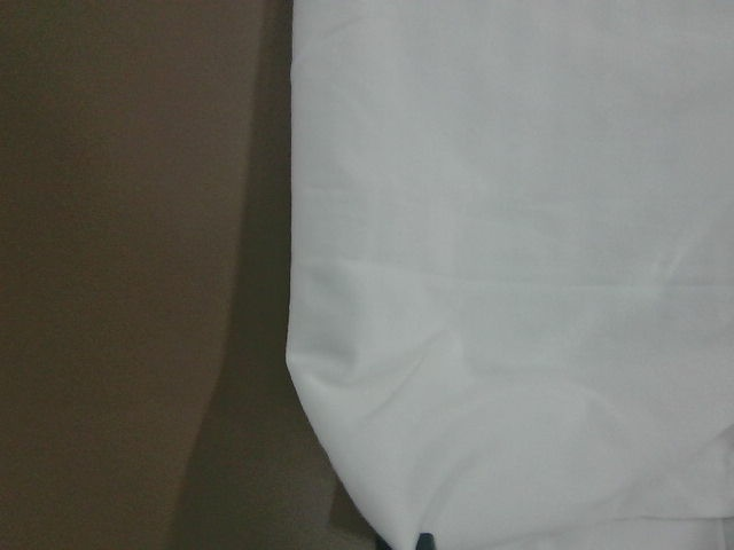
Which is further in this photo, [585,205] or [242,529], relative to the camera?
[585,205]

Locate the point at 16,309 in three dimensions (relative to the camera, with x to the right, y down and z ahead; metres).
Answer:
(-0.117, 0.011, 0.178)

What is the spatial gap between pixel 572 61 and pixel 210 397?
21.1cm

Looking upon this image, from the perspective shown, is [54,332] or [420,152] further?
[420,152]

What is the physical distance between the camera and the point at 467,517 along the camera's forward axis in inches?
7.89

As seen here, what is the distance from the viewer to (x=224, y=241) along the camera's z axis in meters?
0.198

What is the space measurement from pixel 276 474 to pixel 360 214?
10.6 centimetres

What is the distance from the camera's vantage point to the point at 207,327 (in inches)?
7.76

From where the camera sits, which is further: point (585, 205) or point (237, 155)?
point (585, 205)

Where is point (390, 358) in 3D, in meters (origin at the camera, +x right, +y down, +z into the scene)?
(0.008, 0.030, 0.198)

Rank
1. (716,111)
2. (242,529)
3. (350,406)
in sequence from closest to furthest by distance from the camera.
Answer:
(350,406), (242,529), (716,111)

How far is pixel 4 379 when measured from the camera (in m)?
0.177

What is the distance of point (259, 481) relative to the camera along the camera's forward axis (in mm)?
206

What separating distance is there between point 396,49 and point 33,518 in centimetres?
21.7

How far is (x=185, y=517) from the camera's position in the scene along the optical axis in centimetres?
19.7

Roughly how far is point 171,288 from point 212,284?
1.4 centimetres

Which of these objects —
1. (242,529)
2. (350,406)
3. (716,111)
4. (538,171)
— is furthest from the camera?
(716,111)

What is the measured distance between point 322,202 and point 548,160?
4.17 inches

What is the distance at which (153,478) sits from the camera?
7.60 inches

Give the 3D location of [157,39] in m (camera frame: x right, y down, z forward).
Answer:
(-0.074, -0.084, 0.188)

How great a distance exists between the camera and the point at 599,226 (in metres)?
0.246

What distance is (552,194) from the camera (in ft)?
0.784

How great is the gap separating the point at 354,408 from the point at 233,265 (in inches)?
2.75
